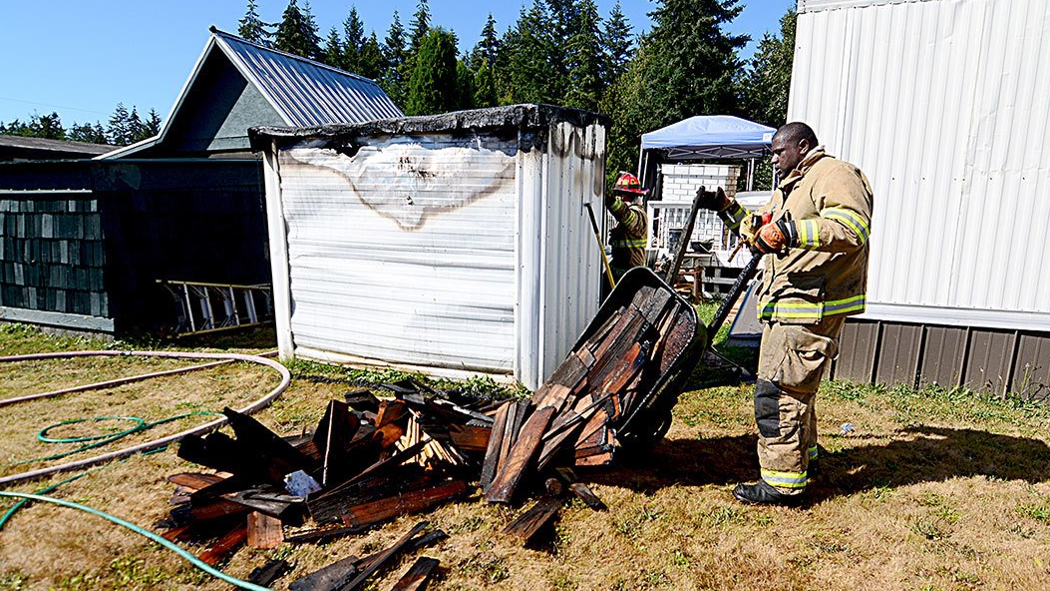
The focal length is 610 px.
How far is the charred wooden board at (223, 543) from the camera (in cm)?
333.7
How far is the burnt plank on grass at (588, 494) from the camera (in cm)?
392.2
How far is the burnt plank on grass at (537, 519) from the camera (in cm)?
362.5
